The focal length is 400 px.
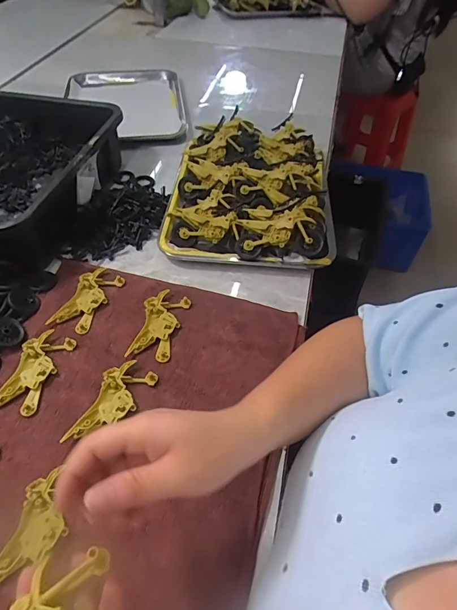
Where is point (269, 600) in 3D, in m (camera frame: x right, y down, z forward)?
(0.027, 0.197, 0.263)

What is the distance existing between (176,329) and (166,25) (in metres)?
1.359

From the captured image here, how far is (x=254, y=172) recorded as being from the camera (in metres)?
0.633

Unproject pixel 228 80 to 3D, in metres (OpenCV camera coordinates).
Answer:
(0.002, -1.242, 2.190)

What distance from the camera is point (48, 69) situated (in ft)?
3.604

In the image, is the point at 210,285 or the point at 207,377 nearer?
the point at 207,377

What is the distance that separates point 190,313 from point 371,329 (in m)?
0.230

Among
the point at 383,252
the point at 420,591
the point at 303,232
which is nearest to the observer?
the point at 420,591

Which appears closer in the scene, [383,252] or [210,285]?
[210,285]

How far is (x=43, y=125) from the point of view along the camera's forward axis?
2.455 ft

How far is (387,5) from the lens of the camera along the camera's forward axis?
1.362 m

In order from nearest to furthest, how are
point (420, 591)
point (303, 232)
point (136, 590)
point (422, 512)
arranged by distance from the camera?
point (420, 591) < point (422, 512) < point (136, 590) < point (303, 232)

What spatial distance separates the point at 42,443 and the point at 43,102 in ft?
2.036

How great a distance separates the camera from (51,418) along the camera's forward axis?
41.6 centimetres

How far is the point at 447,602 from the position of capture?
0.179m

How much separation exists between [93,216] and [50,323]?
0.195 meters

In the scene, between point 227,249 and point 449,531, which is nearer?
point 449,531

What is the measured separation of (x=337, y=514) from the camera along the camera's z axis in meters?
0.254

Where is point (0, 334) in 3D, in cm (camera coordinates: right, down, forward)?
(-26.8, 3.5, 46.4)

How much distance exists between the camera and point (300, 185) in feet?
2.036

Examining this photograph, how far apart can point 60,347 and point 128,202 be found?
0.265 m

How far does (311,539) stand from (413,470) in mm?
83

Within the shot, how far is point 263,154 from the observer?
705mm
